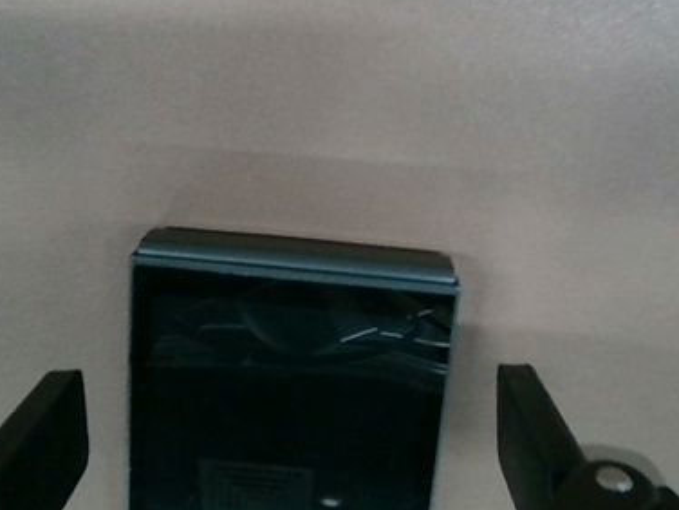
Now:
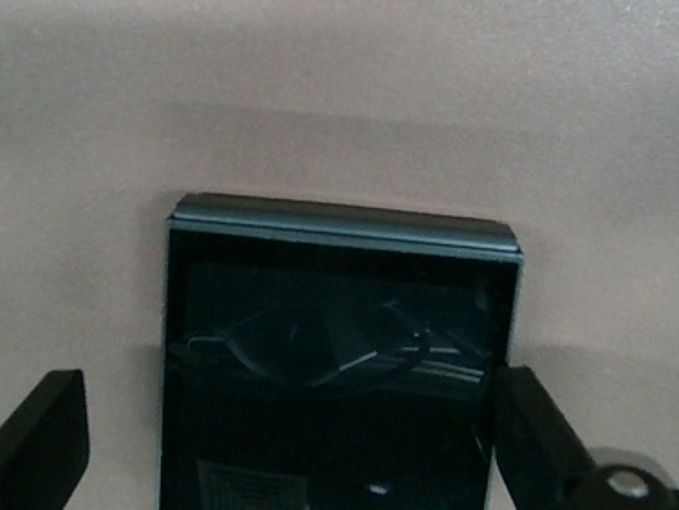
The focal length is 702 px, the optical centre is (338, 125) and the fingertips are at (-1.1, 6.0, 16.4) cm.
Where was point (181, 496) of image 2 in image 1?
[149, 508]
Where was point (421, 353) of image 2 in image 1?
[372, 370]
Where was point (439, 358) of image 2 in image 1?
[393, 367]
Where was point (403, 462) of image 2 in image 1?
[353, 477]
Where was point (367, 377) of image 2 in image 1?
[327, 386]
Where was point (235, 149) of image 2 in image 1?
[196, 189]
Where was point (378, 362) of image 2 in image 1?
[332, 379]
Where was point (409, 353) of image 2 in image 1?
[361, 370]
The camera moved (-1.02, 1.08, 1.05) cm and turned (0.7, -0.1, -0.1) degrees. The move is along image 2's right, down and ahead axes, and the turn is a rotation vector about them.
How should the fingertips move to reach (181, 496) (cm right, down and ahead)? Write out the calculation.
Match in image 1: (149, 508)
Lens distortion: small
With the camera's turn undone = (149, 508) rotated by (-0.7, 0.1, 0.1) degrees = (148, 519)
Parallax in x = 148 - 181 = -33 px
Pixels from centre = 148 - 338 = -190 px
Depth = (focal length × move right - pixels from centre × move ahead) / parallax = (702 × (-1.02) - (-190) × 1.05) / (-33) = (-716.04 - (-199.5)) / (-33) = -516.54 / (-33) = 15.7 cm
Right of the camera = (x - centre x) × depth / focal length = (181 - 338) × 15.7 / 702 = -3.5 cm
Down from the camera = (y - centre y) × depth / focal length = (496 - 125) × 15.7 / 702 = 8.3 cm
From the fingertips = (right, down, depth) - fingertips = (-3.5, 8.3, 15.7) - (-1.1, 6.0, 16.4) = (-2.4, 2.3, -0.7) cm
Between the fingers? no
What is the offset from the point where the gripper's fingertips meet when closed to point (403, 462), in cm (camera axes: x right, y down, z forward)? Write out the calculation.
Match in image 1: (353, 477)
Lens distortion: small
With the camera's turn undone = (353, 477) rotated by (-0.7, 0.1, 0.1) degrees = (354, 488)
Parallax in x = 354 - 403 = -49 px
Pixels from centre = 354 - 338 = 16 px
Depth = (focal length × move right - pixels from centre × move ahead) / parallax = (702 × (-1.02) - 16 × 1.05) / (-49) = (-716.04 - 16.8) / (-49) = -732.84 / (-49) = 15.0 cm
Right of the camera = (x - centre x) × depth / focal length = (403 - 338) × 15.0 / 702 = 1.4 cm
Down from the camera = (y - centre y) × depth / focal length = (462 - 125) × 15.0 / 702 = 7.2 cm
From the fingertips = (right, down, depth) - fingertips = (1.4, 7.2, 15.0) - (-1.1, 6.0, 16.4) = (2.5, 1.2, -1.4) cm
Between the fingers? maybe
